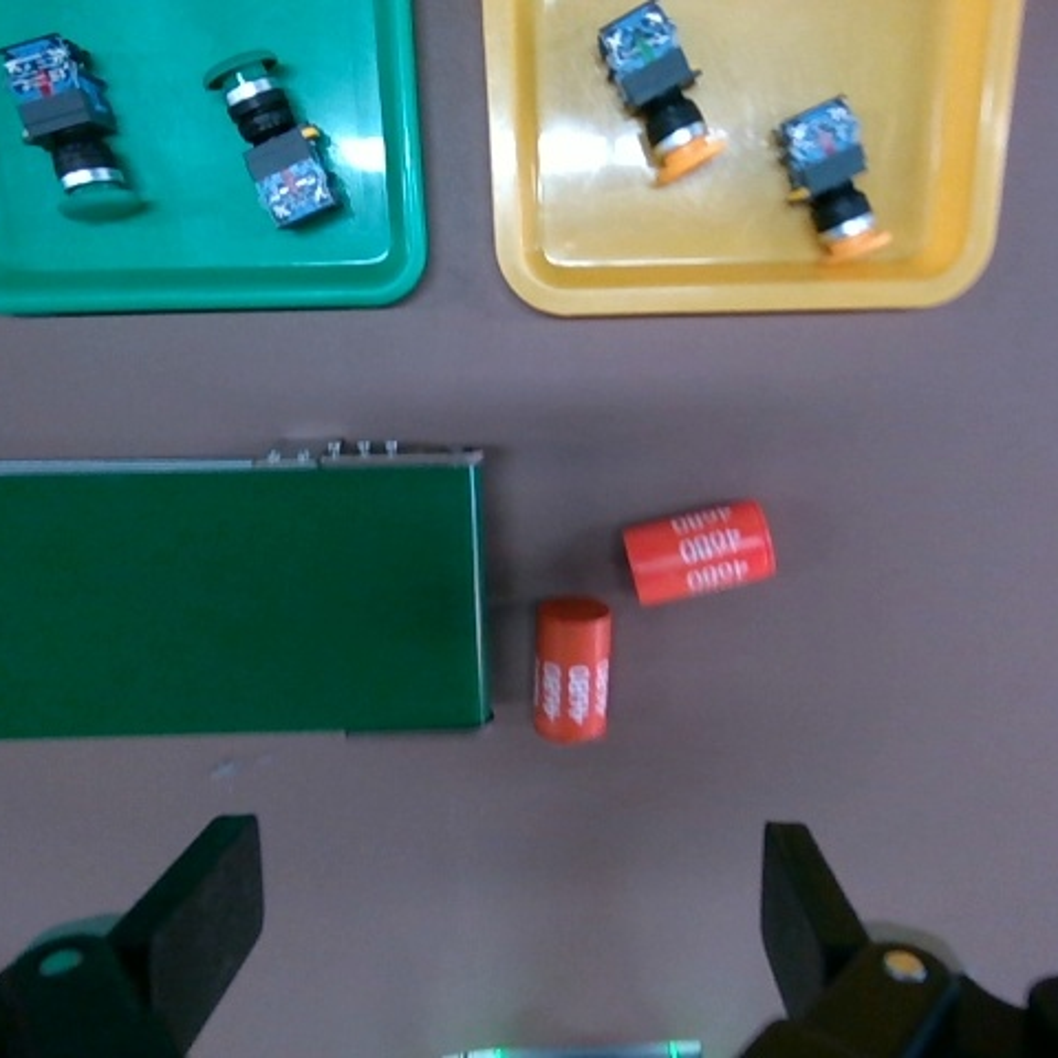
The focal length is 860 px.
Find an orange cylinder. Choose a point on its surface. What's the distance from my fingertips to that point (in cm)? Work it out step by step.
Where the fingertips would meet: pixel (520, 843), depth ~ 16.4 cm
Orange cylinder: pixel (574, 627), depth ~ 49.3 cm
Forward = object depth - fingertip depth = 49.3 - 16.4 = 32.9 cm
Right of the fingertips ~ 0.9 cm
Down from the fingertips ~ -0.5 cm
Straight-line distance = sqrt(forward**2 + right**2 + down**2) = sqrt(32.9**2 + 0.9**2 + (-0.5)**2) = 32.9 cm
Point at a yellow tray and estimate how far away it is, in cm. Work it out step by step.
Location: (598, 241)
Edges: (492, 157), (1003, 157)
Size in pixels = 1003 - 492 = 511 px
Physical size ~ 26.6 cm
Depth = focal length * physical size / size in pixels = 860 * 26.6 / 511 = 44.8 cm
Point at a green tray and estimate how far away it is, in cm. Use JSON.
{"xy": [206, 247], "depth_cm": 46.1}
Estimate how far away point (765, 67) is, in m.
0.447
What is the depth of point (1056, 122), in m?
0.461
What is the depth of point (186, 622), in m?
0.450
